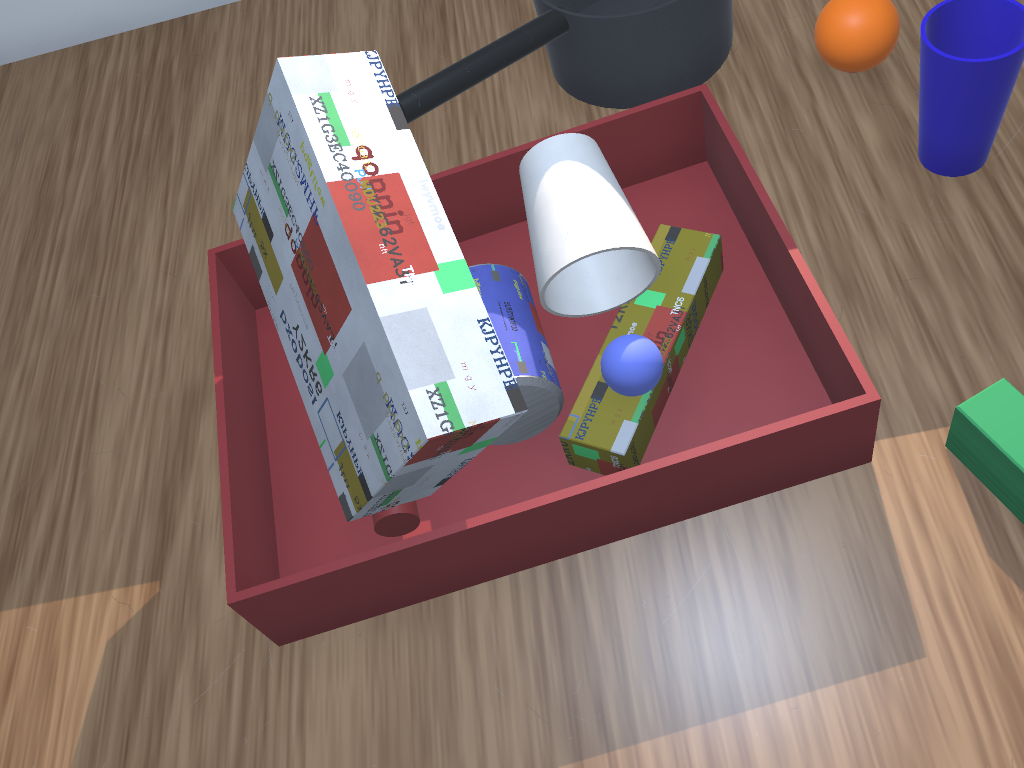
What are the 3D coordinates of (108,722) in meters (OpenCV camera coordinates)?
(-0.263, 0.220, 0.645)

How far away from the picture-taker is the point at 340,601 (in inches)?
24.29

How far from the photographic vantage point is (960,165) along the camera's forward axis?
0.726 m

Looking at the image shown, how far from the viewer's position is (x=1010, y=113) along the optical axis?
75.9 centimetres

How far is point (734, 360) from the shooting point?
68.8cm

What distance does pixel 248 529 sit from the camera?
644 mm

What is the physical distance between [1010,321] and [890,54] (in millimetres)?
283

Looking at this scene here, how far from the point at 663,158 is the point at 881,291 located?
0.659 ft

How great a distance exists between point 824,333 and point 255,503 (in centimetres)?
38.9

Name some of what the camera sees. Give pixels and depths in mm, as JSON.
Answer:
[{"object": "box", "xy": [673, 325], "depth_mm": 668}, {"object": "cup", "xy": [582, 227], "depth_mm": 627}]

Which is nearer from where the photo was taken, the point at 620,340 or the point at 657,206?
the point at 620,340

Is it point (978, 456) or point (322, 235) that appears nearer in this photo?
point (322, 235)

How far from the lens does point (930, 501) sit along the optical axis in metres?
0.605

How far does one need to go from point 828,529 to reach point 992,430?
0.110m

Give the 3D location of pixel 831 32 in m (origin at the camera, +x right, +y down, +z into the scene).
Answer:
(0.253, -0.278, 0.784)

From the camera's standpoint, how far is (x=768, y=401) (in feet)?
2.179

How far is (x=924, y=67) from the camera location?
2.219ft
